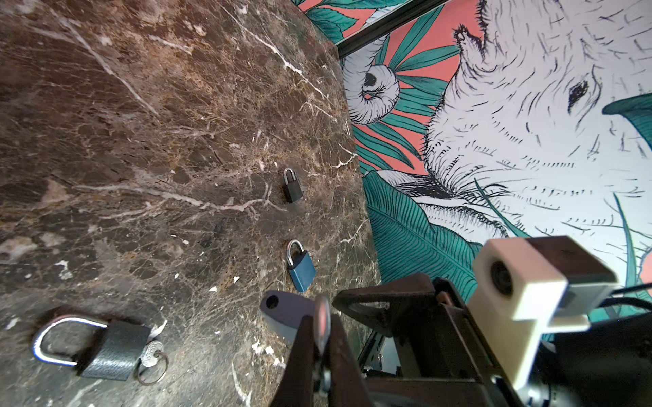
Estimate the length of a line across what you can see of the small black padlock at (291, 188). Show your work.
Real size ~ 5.2 cm
Opposite edges: (286, 168), (295, 201)
Apparent size = sqrt((295 - 286)**2 + (201 - 168)**2) = 34 px
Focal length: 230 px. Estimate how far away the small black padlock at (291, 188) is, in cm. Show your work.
Depth = focal length * real size / apparent size = 230 * 5.2 / 34 = 35.2 cm
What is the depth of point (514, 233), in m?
0.551
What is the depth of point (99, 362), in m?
0.150
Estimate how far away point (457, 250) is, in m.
0.618
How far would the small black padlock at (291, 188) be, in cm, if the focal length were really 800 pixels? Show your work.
Depth = focal length * real size / apparent size = 800 * 5.2 / 34 = 122.4 cm
